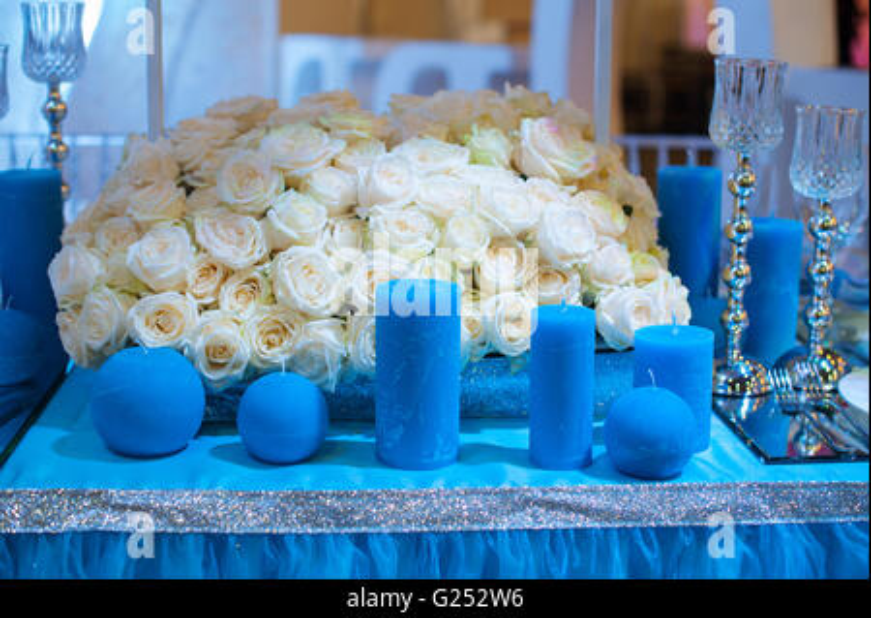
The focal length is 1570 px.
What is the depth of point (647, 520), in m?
1.23
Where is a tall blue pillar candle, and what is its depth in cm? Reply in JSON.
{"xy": [417, 372], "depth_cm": 125.1}
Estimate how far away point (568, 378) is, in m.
1.26
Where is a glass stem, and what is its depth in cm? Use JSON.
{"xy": [738, 256], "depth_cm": 141.8}
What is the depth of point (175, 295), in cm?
132.2
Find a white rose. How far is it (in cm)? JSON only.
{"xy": [300, 150], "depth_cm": 138.9}
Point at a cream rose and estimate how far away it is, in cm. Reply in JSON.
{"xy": [554, 152], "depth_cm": 142.4}
